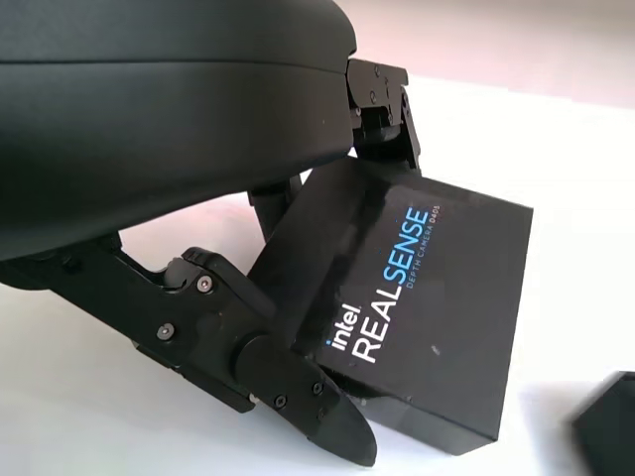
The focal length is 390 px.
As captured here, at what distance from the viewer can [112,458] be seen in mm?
133

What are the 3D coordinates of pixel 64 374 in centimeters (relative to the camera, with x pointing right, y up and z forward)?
(-10.1, -5.6, 15.4)

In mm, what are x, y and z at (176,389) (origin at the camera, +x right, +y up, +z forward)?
(-56, -61, 153)

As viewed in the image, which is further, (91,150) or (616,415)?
(616,415)

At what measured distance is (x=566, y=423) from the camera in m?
0.155

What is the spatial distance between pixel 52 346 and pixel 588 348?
23.6 centimetres

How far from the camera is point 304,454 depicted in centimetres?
14.0

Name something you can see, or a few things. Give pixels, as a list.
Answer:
- black lid [418, 298]

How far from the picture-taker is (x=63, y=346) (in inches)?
6.37

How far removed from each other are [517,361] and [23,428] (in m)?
0.197

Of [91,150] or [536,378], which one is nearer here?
[91,150]

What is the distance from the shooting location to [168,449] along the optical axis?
0.137 meters

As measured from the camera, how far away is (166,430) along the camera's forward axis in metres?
0.141

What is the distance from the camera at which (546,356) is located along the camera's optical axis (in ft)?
0.568

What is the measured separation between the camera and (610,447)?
0.132 m

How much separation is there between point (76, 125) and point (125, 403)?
13.4 cm
